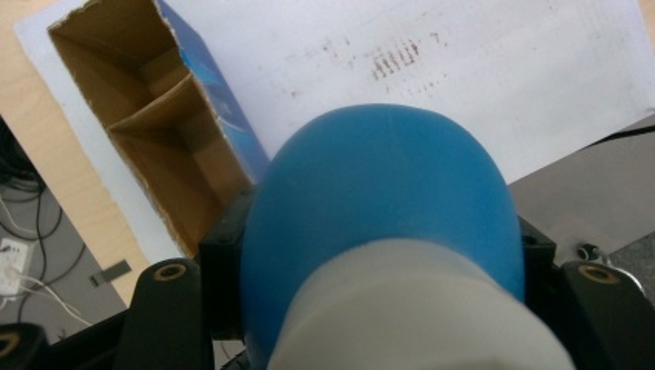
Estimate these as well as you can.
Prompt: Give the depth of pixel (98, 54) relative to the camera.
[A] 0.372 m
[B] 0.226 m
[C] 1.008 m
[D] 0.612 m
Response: A

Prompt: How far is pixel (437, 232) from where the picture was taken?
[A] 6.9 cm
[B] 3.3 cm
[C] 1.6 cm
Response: A

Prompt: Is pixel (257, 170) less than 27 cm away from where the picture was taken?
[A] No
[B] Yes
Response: A

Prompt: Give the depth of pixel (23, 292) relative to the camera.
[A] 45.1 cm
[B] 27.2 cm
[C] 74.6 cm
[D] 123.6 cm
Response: D

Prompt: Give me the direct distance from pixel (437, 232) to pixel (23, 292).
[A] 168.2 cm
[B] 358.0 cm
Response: A

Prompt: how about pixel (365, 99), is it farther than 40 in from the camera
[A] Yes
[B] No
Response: B

